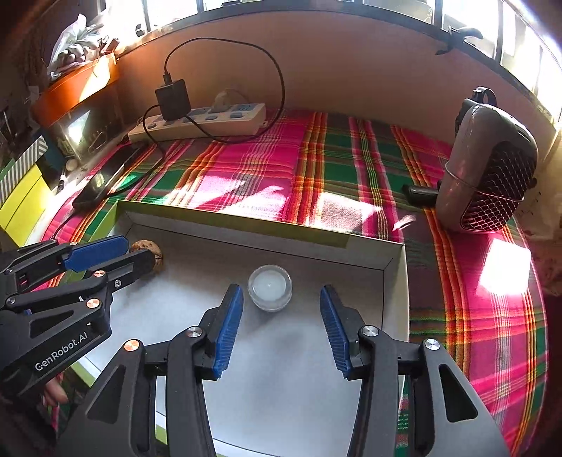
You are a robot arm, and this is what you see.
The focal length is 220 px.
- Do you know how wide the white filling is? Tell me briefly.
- Close to 2.1 centimetres.
